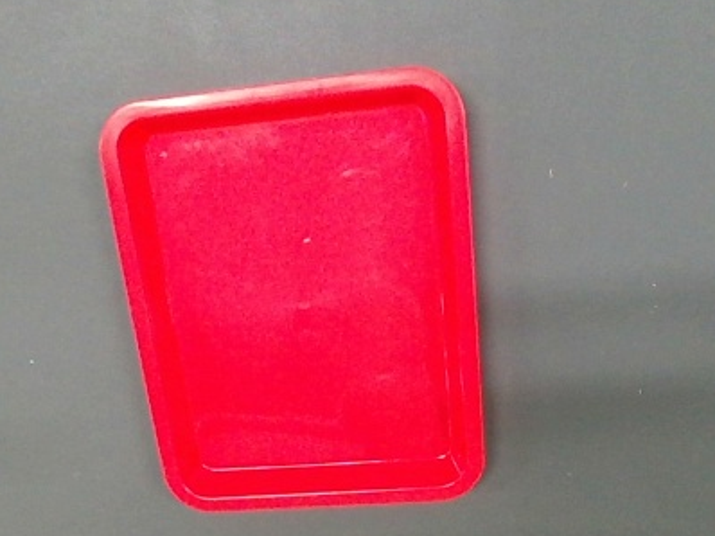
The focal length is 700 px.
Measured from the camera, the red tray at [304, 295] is 22 inches away.
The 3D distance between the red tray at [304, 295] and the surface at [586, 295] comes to 9 inches.
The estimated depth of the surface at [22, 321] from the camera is 22 inches.
